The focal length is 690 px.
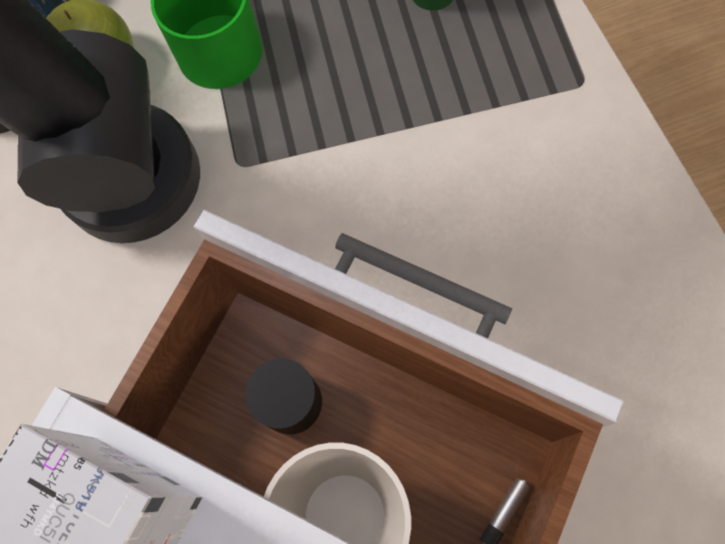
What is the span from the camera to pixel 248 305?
0.47 m

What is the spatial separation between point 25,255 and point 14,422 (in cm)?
15.0

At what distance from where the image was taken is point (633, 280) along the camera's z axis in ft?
1.94

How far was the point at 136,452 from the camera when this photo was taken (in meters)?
0.34

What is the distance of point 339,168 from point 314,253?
8.6 centimetres

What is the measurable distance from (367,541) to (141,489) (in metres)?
0.19

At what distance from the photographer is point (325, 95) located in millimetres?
660

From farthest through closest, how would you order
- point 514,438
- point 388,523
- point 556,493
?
1. point 514,438
2. point 388,523
3. point 556,493

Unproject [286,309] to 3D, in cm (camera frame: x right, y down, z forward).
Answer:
(-4.9, 2.4, 44.6)

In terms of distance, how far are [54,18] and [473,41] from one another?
38.8 centimetres

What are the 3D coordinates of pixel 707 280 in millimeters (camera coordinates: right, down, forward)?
(295, 7, 587)

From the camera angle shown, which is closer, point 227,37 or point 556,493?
point 556,493

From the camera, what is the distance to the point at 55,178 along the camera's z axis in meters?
0.51

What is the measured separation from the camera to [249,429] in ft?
1.47

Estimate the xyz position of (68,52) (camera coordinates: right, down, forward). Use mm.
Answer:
(-200, -150, 468)

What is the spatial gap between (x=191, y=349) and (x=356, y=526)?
151mm

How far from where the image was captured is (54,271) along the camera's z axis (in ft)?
2.03

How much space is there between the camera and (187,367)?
1.462 feet

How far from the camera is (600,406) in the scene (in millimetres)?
348

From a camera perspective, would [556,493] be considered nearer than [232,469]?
Yes

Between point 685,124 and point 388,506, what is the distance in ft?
4.58

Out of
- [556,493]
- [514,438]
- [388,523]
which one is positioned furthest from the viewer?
[514,438]

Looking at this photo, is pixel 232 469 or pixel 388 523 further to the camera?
pixel 232 469
